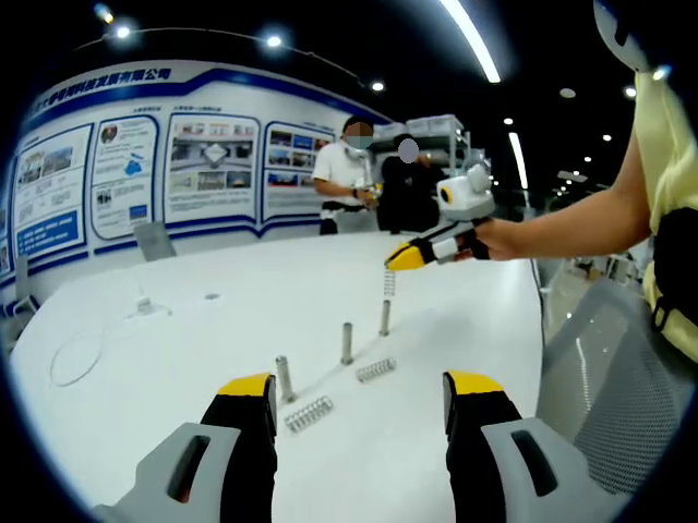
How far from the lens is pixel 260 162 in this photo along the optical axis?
209.2cm

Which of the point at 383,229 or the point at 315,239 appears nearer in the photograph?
the point at 315,239

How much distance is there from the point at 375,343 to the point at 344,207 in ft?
4.674

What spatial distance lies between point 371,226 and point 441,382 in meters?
1.603

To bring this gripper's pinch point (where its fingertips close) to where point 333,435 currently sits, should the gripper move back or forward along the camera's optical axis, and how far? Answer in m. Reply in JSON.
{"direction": "forward", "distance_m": 0.061}

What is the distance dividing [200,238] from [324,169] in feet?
4.453

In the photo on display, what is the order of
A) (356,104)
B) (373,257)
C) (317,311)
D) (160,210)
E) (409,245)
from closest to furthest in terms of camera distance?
(409,245), (317,311), (373,257), (160,210), (356,104)

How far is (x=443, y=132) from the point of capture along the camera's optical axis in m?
2.070

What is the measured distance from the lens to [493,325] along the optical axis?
383mm

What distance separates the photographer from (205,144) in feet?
5.259

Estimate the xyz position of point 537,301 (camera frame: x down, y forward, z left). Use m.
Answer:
(0.092, 0.489, -0.505)

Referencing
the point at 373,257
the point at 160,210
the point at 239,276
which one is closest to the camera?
the point at 239,276

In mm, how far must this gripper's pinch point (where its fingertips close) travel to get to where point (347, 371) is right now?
175

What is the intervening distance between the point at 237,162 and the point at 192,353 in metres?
2.219

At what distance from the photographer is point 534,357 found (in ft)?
0.877

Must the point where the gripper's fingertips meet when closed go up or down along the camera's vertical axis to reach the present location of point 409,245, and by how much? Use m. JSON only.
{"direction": "up", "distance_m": 0.092}

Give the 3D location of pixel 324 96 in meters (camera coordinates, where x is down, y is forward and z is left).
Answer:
(-2.213, 2.360, 0.387)

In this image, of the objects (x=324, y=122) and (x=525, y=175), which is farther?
(x=525, y=175)

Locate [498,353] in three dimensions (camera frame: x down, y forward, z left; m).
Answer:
(0.135, 0.295, -0.227)

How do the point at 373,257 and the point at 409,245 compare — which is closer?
the point at 409,245

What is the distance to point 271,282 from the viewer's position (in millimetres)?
573

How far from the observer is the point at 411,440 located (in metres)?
0.169

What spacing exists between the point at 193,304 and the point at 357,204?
1405 mm

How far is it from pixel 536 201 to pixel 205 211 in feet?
17.317

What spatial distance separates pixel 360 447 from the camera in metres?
0.164

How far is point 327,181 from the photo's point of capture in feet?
4.995

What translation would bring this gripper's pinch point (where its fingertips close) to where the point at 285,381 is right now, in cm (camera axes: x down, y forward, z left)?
(5.6, 9.0, 7.3)
